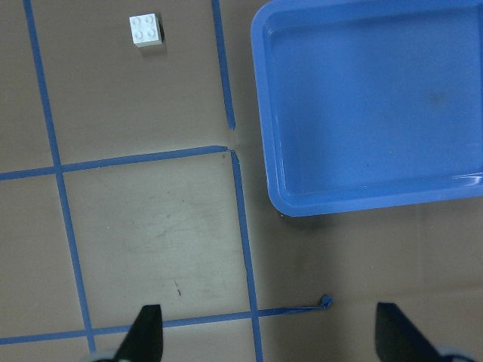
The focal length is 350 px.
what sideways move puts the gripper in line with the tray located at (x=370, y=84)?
Estimate: 153 mm right.

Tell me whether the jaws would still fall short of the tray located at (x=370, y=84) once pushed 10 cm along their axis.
Yep

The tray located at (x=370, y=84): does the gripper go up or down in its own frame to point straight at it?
Move the gripper up.

